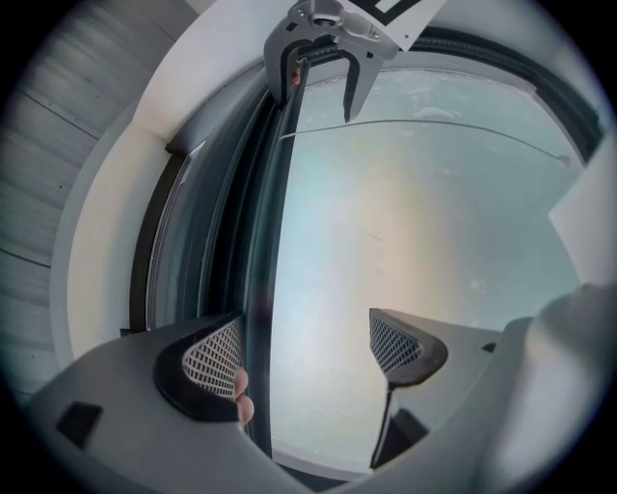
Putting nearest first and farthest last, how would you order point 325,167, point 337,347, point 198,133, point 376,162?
point 337,347, point 376,162, point 325,167, point 198,133

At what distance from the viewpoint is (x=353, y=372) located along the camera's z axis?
0.368ft

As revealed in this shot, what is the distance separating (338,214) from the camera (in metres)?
0.162

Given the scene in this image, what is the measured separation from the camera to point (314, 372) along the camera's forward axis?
0.418 ft

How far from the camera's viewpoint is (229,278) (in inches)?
3.35

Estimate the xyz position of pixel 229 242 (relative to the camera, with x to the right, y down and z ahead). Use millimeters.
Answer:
(-53, -1, 90)

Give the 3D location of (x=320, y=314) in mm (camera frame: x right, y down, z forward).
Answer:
(12, 72, 143)

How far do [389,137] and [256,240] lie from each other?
21.5 cm

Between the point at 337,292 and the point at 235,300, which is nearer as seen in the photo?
the point at 235,300

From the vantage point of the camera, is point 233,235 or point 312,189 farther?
point 312,189

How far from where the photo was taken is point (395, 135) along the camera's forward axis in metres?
0.155

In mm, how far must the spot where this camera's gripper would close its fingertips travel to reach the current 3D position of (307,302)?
44

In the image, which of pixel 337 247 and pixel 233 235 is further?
pixel 337 247

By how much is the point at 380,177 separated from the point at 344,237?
8.5cm

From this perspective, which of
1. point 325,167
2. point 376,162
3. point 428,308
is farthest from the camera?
point 325,167

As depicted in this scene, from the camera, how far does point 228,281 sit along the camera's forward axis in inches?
3.32

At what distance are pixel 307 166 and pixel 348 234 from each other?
4.79 inches

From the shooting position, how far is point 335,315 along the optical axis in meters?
0.137

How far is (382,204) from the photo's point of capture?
0.144 metres

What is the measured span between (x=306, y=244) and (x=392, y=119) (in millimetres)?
232

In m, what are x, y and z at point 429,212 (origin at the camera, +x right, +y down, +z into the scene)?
(0.123, -0.033, 0.122)

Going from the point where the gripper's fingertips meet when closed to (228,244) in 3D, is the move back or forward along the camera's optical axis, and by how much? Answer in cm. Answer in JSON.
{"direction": "back", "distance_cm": 2.0}

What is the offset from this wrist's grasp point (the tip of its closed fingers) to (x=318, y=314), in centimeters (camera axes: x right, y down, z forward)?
(0.2, 1.9, 3.4)

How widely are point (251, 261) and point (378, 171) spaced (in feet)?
0.553

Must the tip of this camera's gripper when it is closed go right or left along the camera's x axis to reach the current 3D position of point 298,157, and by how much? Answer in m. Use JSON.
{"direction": "left", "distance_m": 0.025}

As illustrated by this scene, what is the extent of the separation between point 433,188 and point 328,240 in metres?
0.132

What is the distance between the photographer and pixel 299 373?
0.133m
